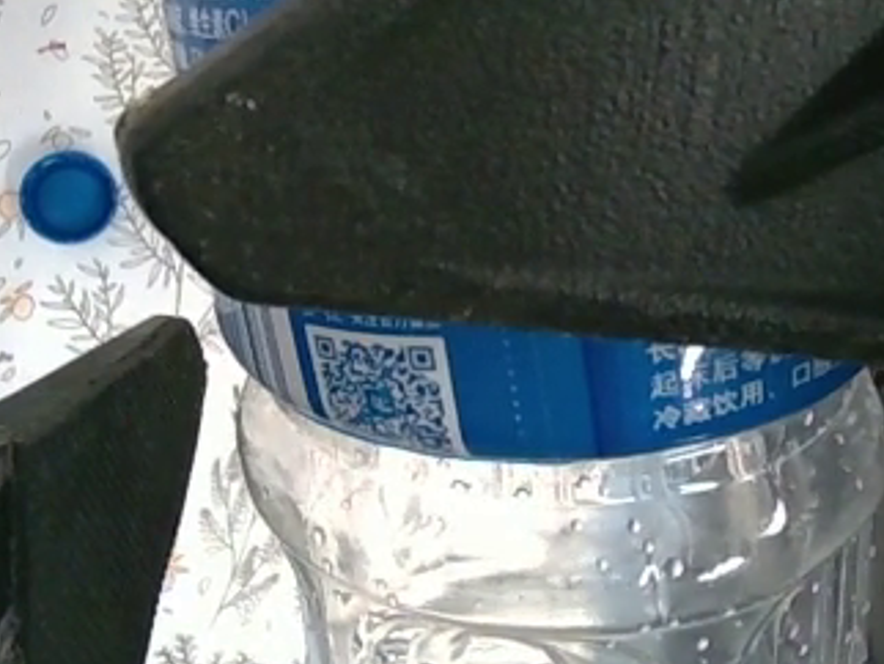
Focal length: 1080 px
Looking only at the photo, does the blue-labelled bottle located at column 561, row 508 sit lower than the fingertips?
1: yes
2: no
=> 1
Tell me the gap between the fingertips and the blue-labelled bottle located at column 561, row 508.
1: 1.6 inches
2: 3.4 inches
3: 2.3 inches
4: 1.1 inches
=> 3
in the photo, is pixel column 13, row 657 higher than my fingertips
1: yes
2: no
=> 2
